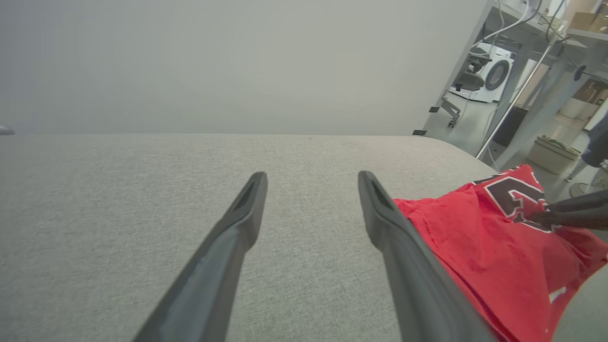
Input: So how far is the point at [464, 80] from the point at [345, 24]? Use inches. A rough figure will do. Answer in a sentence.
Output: The segment joining the point at [464, 80] and the point at [345, 24] has a length of 67 in.
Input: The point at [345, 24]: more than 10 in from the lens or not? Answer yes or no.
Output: yes
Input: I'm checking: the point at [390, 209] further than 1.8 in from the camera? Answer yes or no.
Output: yes
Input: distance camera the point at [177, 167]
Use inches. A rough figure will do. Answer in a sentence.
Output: The range from the camera to the point at [177, 167] is 11 in.
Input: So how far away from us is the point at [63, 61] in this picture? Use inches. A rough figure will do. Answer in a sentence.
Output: The z-distance from the camera to the point at [63, 61] is 18 in.
